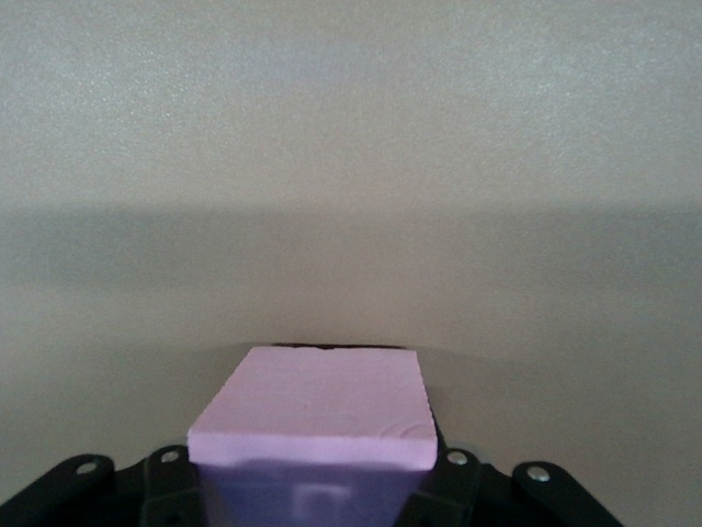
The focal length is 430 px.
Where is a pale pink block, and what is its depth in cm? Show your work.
Pixel: (296, 405)
Edge pixels: (208, 406), (429, 410)
Apparent span = sqrt((429 - 208)^2 + (410 - 406)^2) = 221 px
Actual span ≈ 6.1 cm
Depth = focal length * actual span / apparent span = 430 * 6.1 / 221 = 11.9 cm
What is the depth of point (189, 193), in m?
0.155
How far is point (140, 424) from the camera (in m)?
0.180
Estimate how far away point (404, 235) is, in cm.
15.4
